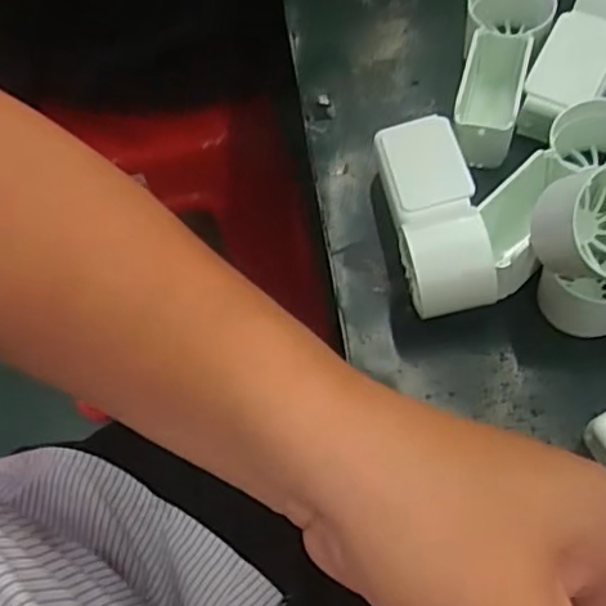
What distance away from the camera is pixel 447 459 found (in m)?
0.181

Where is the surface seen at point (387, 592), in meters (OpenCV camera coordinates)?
(0.021, 0.073, 0.175)

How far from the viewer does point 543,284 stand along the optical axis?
0.295 metres

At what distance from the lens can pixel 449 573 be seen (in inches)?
6.57

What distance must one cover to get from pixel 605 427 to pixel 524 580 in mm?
106

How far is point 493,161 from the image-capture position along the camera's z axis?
0.329 metres

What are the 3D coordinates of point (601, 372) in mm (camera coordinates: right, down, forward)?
(121, 28, 287)

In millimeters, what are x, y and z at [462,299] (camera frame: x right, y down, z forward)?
(63, -1, 284)

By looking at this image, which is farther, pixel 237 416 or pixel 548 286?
pixel 548 286

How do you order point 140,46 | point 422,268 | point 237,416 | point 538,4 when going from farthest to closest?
point 140,46 > point 538,4 > point 422,268 > point 237,416

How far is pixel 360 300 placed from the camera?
0.311m

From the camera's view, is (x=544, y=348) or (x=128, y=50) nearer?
(x=544, y=348)

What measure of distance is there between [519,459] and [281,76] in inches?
21.31

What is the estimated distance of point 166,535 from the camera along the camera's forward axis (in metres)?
0.399

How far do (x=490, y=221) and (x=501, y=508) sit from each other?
162 mm

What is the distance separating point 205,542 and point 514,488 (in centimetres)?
25.7

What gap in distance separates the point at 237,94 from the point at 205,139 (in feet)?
0.183

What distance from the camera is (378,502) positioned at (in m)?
0.175

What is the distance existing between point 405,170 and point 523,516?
6.89 inches

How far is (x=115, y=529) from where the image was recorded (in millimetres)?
397

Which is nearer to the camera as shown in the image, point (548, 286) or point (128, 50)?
point (548, 286)

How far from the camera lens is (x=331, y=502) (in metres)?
0.181

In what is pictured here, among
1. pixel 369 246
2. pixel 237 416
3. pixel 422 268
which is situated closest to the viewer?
pixel 237 416
